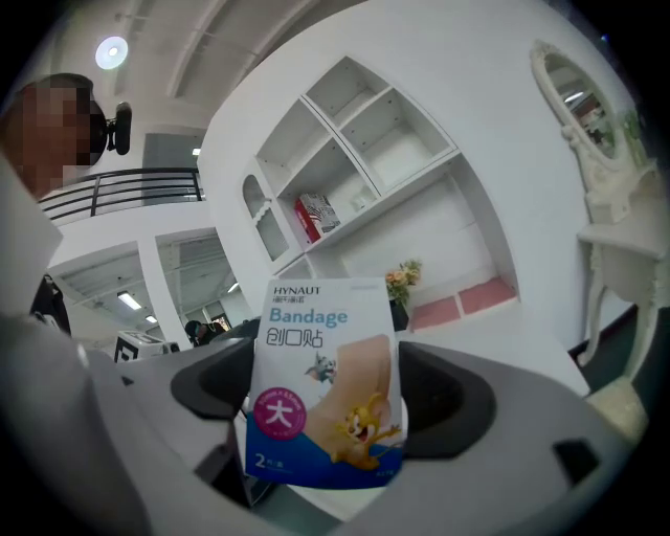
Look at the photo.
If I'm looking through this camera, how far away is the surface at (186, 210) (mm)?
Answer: 1639
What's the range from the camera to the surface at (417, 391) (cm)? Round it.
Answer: 6
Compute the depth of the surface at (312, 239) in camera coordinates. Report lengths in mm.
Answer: 784
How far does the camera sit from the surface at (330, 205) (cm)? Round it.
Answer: 86
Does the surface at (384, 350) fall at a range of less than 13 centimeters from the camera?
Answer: yes
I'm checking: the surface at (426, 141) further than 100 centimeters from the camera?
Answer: no
